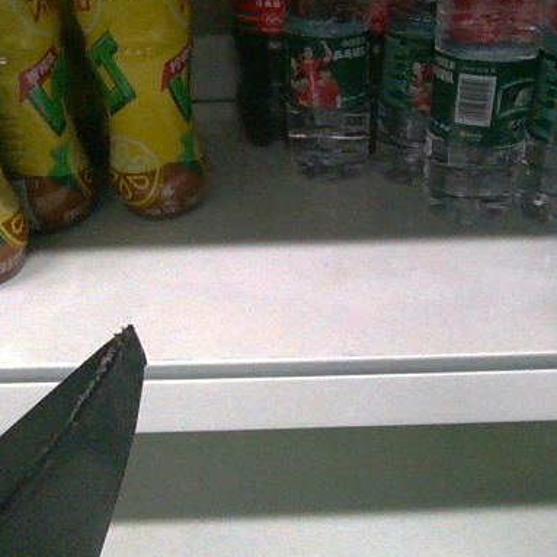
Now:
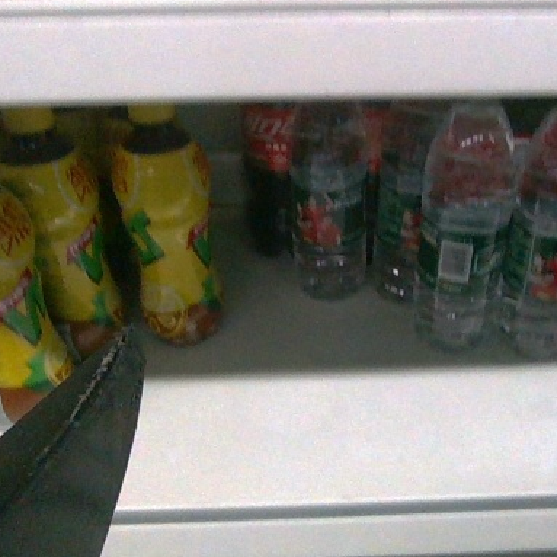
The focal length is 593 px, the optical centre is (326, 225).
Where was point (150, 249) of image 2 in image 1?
[119, 87]
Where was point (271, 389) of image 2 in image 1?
[261, 257]
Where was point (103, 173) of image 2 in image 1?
[65, 1]
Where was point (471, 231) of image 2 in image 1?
[495, 59]
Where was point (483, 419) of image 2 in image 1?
[510, 283]
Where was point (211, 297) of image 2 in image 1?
[192, 159]
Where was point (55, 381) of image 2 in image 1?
[4, 234]
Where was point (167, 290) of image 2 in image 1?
[140, 144]
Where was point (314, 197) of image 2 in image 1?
[311, 46]
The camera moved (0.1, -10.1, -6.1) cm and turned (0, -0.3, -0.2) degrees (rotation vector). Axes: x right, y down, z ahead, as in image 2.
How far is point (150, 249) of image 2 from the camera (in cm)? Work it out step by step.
Match in image 1: (119, 87)
Lens distortion: small
With the camera's turn undone = (119, 87) rotated by (0, 0.3, 0.2) degrees = (123, 87)
Shift in y = 87 − 249 = -162 px
Pixels from centre = 87 − 225 = -138 px
Depth = (focal length × move down − pixels from centre × move ahead) ÷ shift = (593 × (-10.1) − (-138) × (-6.1)) ÷ (-162) = (-5989.3 − 841.8) ÷ (-162) = -6831.1 ÷ (-162) = 42.2 cm
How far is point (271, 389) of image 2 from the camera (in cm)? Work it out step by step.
Match in image 1: (261, 257)
Lens distortion: small
With the camera's turn undone = (261, 257) rotated by (0, 0.3, 0.2) degrees = (264, 257)
Shift in y = 257 − 389 = -132 px
Pixels from centre = 257 − 225 = 32 px
Depth = (focal length × move down − pixels from centre × move ahead) ÷ shift = (593 × (-10.1) − 32 × (-6.1)) ÷ (-132) = (-5989.3 − (-195.2)) ÷ (-132) = -5794.1 ÷ (-132) = 43.9 cm
